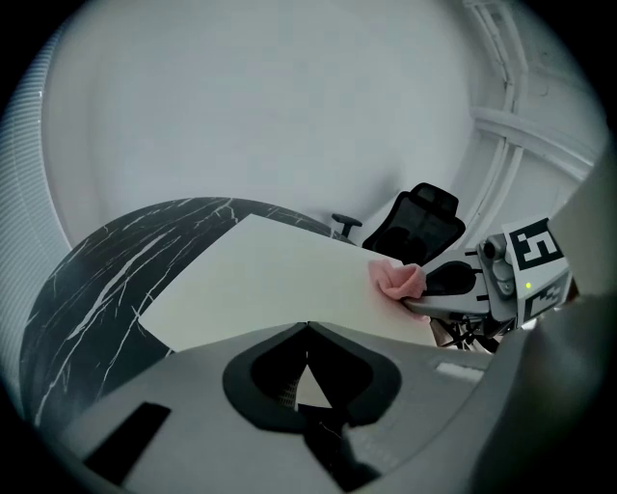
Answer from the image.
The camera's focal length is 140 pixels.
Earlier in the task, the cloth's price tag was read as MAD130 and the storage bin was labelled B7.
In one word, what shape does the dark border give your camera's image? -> Round
Am I right that the surface at 283,287 is closer to the camera than the surface at 369,160, or not? -> yes
I'd like to know which is nearer the camera: the surface at 306,283 or the black office chair at 422,220. -> surface at 306,283
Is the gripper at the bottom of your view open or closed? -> Closed at the tips
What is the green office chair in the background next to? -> The office chair in view is black, not green, and it is beside the table.
How far would I have to move to get from the surface at 283,287 to the board at 260,275 in a straight line, in cm? Number only. -> 3
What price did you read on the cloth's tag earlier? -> MAD130
How far into the scene is the board at 260,275, counting from the camera, in cm? Number only. -> 16
